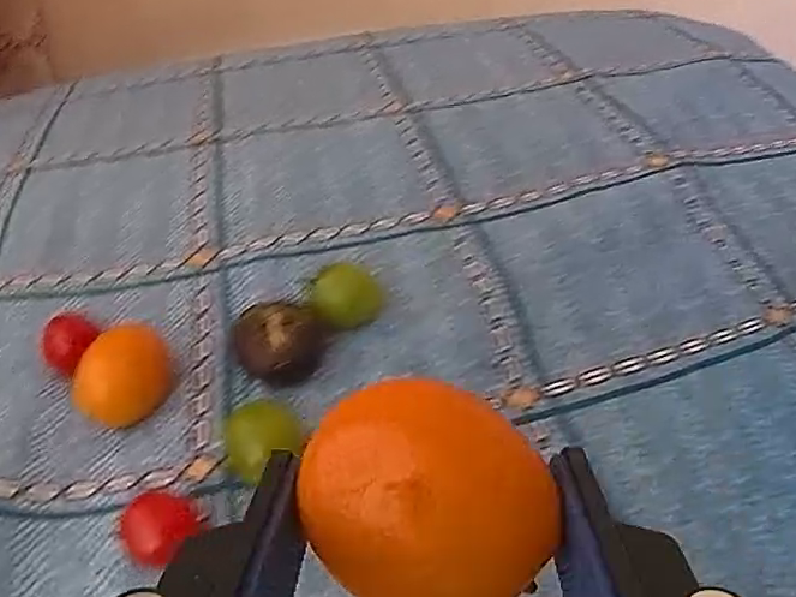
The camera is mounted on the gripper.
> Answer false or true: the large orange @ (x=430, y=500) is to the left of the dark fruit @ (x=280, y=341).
False
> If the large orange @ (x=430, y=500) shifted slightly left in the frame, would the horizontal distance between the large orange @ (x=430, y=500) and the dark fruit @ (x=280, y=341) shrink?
Yes
